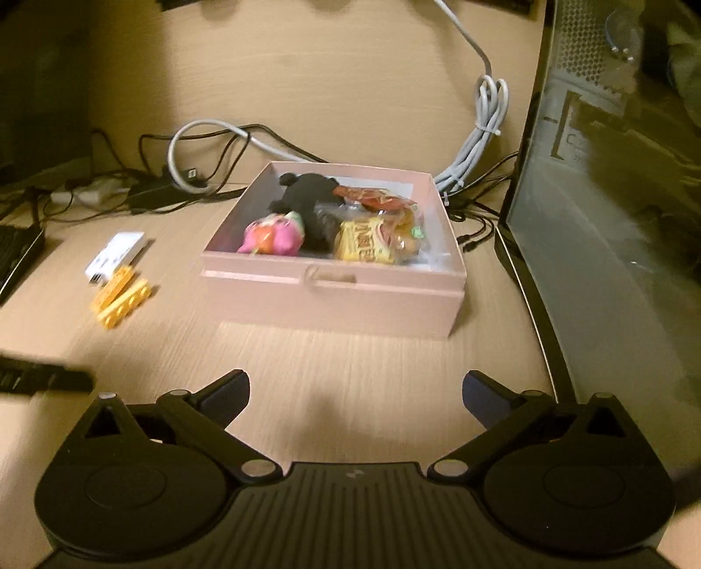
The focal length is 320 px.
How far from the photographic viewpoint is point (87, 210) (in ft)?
1.355

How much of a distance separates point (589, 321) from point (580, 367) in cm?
3.3

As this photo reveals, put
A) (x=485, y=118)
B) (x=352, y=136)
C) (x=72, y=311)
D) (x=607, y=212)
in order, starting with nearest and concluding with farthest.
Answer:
(x=607, y=212)
(x=72, y=311)
(x=485, y=118)
(x=352, y=136)

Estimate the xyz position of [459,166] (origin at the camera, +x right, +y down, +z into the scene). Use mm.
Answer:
(135, -162, 380)

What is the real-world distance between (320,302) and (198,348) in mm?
108

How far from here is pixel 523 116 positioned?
0.340 m

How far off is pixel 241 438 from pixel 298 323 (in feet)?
0.343

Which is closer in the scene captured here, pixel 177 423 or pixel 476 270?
pixel 177 423

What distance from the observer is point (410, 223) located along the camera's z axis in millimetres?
322

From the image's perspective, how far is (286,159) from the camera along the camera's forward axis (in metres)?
0.435

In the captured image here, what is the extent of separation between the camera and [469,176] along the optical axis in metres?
0.395

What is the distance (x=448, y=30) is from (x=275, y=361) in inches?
16.26

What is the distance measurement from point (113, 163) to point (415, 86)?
52.6 centimetres

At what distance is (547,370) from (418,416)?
12.9cm

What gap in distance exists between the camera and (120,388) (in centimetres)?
20.5

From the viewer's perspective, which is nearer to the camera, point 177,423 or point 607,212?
point 177,423

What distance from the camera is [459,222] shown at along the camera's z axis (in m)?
0.418

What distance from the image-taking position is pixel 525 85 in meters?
0.311

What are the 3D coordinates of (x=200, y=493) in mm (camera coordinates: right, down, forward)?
(-27, 35, 46)

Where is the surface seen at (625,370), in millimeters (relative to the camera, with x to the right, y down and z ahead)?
(160, 45, 138)

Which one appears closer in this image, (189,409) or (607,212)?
(189,409)

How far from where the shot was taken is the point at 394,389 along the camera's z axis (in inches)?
9.05

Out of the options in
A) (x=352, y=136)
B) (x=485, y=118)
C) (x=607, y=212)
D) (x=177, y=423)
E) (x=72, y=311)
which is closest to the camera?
(x=177, y=423)
